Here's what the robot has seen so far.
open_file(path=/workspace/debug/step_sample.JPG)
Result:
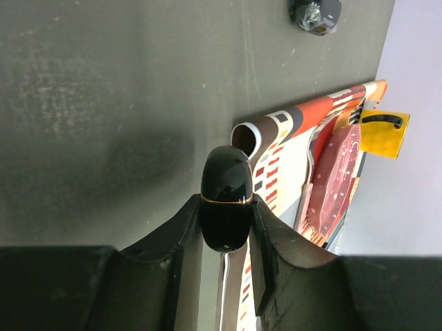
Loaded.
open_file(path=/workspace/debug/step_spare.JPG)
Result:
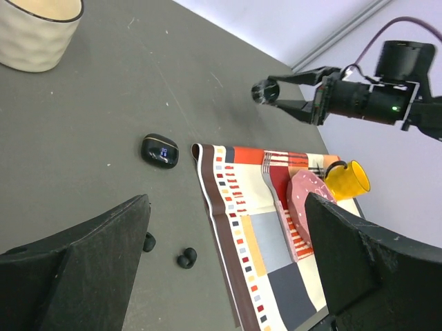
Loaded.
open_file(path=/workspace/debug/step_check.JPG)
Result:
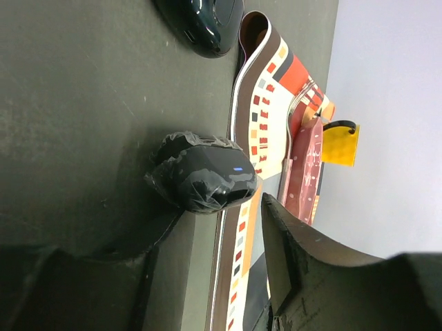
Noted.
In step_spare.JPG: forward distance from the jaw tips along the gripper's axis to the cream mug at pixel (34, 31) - 18.3 cm
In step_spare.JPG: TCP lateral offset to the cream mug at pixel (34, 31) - 18.7 cm to the left
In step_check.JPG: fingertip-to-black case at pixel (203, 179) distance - 4.7 cm
